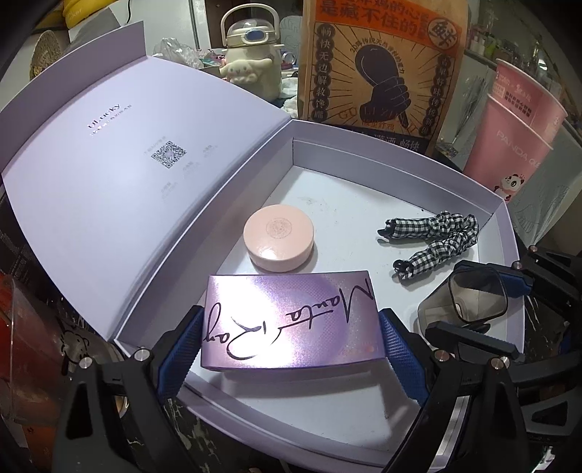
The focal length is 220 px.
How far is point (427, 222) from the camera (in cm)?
16.0
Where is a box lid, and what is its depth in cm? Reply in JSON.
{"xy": [110, 179], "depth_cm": 10.4}
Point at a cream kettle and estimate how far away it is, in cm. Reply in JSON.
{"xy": [253, 56], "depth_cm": 24.3}
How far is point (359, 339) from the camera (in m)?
0.10
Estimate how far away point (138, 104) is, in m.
0.13
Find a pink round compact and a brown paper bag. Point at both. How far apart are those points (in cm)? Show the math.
Pink round compact: at (277, 235), depth ≈ 15.3 cm
Brown paper bag: at (381, 64), depth ≈ 13.4 cm
Gap across the image ≈ 17.4 cm
Depth gap = 15.3 − 13.4 = 1.9 cm
Straight-line distance = √(gap across the image² + depth gap²) = √(17.4² + 1.9²) = 17.5 cm
